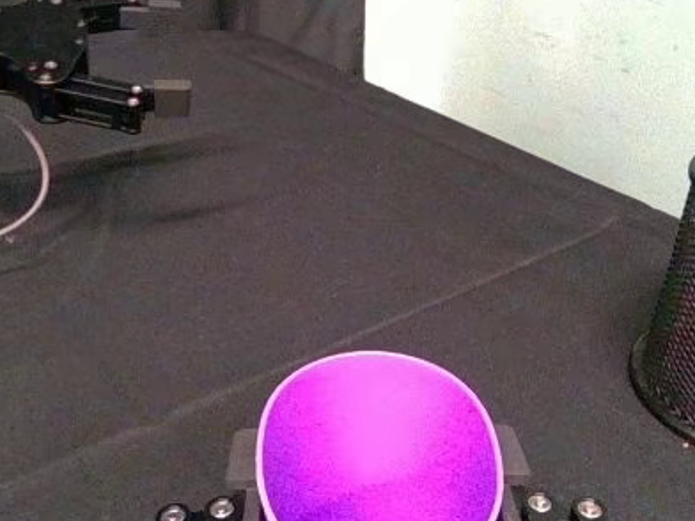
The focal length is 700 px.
- Looking at this photo, what's the depth of the purple cup at (380, 486)?
1) 17.8 centimeters
2) 9.1 centimeters
- 1) 17.8 centimeters
- What's the range from the camera to the spot at (109, 451)?
1) 26.5 centimeters
2) 43.6 centimeters
- 1) 26.5 centimeters
- What depth would a depth sensor at the camera report for the spot at (429, 358)?
1) 6.9 centimeters
2) 32.0 centimeters
3) 68.8 centimeters
4) 14.9 centimeters
- 2) 32.0 centimeters
- what is distance of the spot at (596, 282) to the camera
1) 37.8 centimeters
2) 19.3 centimeters
3) 74.1 centimeters
- 1) 37.8 centimeters
